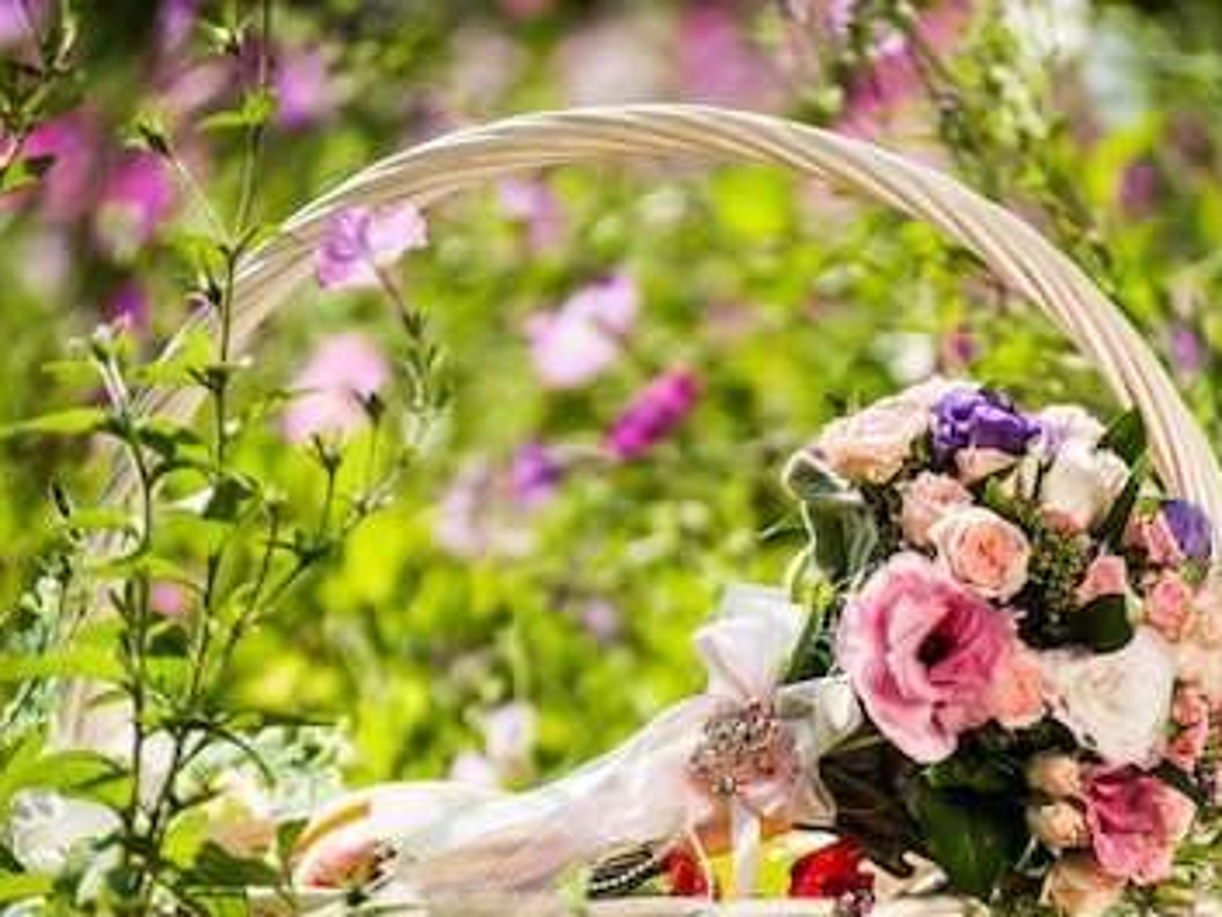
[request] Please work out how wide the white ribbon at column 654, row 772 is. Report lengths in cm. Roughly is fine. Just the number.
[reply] 7
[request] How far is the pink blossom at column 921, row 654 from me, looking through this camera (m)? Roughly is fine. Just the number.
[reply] 1.15
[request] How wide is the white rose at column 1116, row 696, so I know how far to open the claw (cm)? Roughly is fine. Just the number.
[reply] 5
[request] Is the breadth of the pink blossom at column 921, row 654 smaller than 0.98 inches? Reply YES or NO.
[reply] NO.
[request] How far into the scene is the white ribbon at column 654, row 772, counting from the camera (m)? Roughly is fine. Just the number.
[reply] 1.18
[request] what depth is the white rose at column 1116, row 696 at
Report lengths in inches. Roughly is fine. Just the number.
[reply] 45
